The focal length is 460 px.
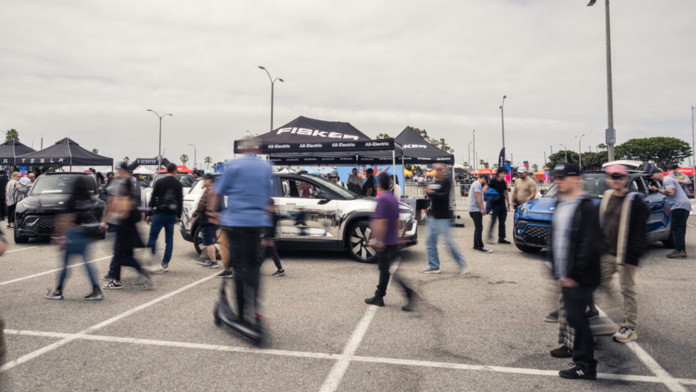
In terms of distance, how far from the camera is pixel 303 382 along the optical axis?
11.2 ft

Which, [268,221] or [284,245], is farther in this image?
[284,245]

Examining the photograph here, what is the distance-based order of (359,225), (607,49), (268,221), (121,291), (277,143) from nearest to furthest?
(268,221)
(121,291)
(359,225)
(277,143)
(607,49)

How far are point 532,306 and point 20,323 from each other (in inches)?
224

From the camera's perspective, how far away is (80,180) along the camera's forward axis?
5605 mm

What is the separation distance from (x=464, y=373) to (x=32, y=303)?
5196mm

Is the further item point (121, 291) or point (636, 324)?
point (121, 291)

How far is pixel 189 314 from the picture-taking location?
17.0 ft

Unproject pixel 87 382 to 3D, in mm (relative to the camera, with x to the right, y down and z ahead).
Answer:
(-1927, 1380, 3408)

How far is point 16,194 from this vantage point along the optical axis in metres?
13.1

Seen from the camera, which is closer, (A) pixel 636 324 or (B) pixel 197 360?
(B) pixel 197 360

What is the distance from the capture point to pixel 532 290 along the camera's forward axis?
632 centimetres

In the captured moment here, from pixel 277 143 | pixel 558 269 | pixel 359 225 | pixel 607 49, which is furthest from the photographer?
pixel 607 49

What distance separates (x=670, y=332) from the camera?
14.9ft

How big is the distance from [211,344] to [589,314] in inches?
141

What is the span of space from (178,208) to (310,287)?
8.38 ft

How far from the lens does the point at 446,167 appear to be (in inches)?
287

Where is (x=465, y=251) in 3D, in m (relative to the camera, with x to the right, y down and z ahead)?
(2.49, 1.19, 9.75)

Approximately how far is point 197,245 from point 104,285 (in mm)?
2383

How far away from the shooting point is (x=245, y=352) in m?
4.04

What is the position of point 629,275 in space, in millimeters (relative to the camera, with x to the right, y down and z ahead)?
(2530, 715, 4141)

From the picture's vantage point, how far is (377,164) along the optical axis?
18781 mm

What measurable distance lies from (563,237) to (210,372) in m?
2.89
